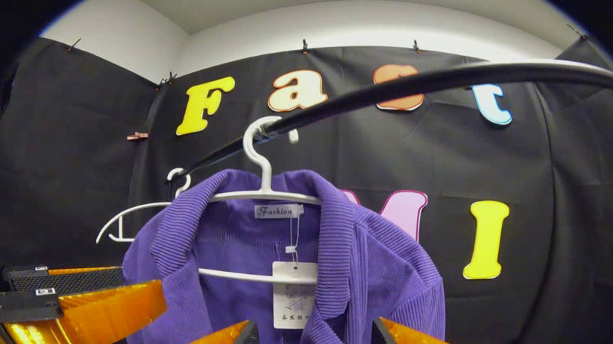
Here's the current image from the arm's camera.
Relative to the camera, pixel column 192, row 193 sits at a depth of 8.7 in.
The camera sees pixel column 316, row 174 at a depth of 9.1 in.
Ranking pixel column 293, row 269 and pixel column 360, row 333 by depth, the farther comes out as pixel column 293, row 269.
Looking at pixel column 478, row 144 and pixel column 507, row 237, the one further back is pixel column 478, row 144.
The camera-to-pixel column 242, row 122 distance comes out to 34.8 in.
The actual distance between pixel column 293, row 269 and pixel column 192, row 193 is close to 5.4 in.
